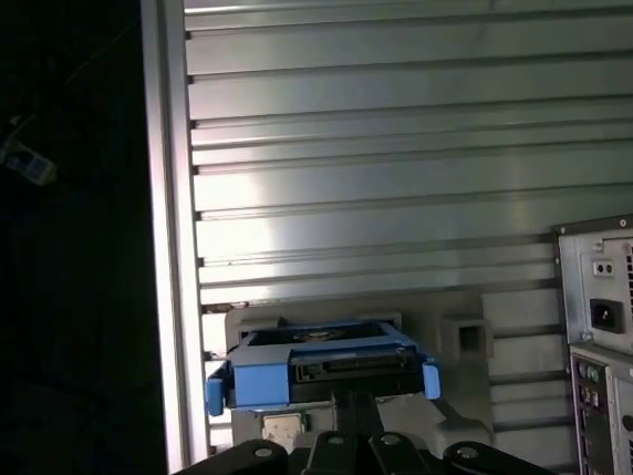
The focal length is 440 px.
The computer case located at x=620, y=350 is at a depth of 320 mm.
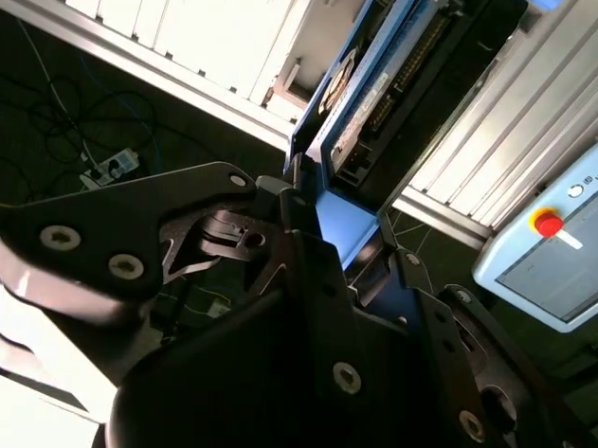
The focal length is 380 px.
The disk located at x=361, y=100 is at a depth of 138 mm.
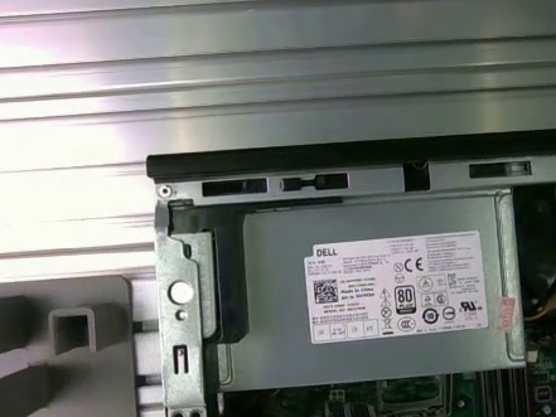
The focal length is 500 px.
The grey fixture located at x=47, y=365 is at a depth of 369 mm.
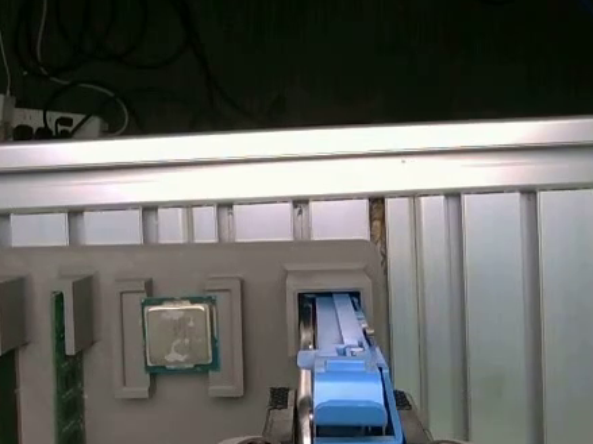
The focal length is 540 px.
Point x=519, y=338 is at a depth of 282 mm.
